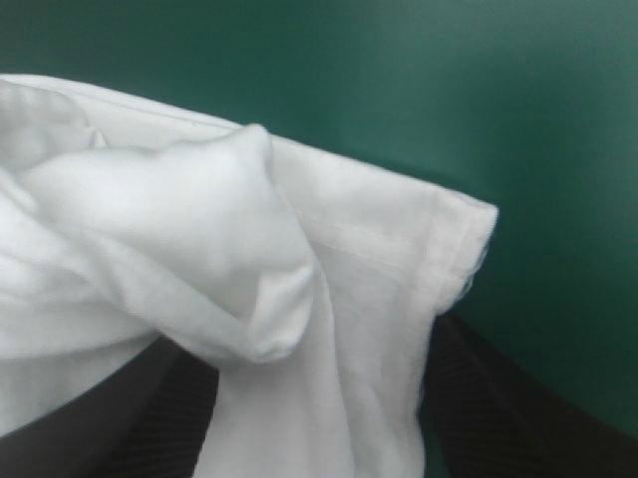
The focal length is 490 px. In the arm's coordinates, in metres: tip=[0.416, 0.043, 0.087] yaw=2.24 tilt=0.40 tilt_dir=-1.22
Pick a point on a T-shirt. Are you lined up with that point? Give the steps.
T-shirt: at (239, 249)
Going straight down, the gripper lands at: (323, 345)
Offset right in the image ≈ -0.019 m
Offset up in the image ≈ 0.025 m
Image right, in the arm's axes = (cos(yaw), sin(yaw)) = (cos(2.24), sin(2.24)) = (-0.620, 0.784)
Image up, in the arm's axes = (-sin(yaw), cos(yaw)) = (-0.784, -0.620)
Move = offset right × image right + offset up × image up = -0.019 × (-0.620, 0.784) + 0.025 × (-0.784, -0.620) = (-0.008, -0.030) m
Target = tip + move = (0.416, 0.043) + (-0.008, -0.030) = (0.408, 0.013) m
Distance to move = √((-0.008)² + (-0.030)²) = 0.031 m
Lined up (within 0.02 m)? 0.031 ≥ 0.02, so no
